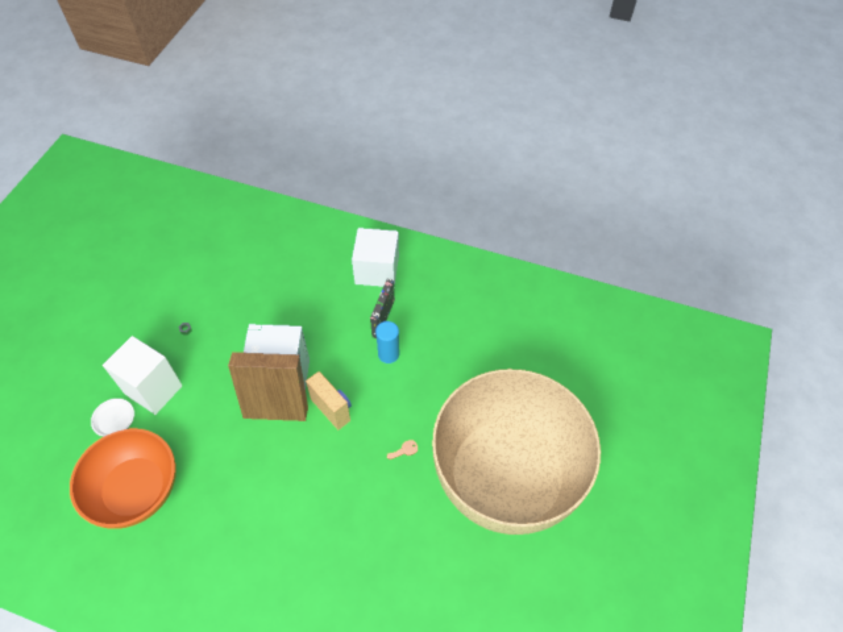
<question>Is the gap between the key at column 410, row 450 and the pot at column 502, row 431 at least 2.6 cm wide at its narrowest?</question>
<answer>Yes.</answer>
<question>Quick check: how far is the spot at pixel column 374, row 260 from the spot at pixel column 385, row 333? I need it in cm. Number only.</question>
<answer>13.2</answer>
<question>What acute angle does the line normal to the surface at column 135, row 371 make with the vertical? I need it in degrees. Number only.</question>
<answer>0</answer>
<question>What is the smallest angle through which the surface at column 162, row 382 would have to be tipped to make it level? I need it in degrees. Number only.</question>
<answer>90</answer>
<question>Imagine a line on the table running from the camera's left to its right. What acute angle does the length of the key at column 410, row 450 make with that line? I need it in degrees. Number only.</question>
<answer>24</answer>
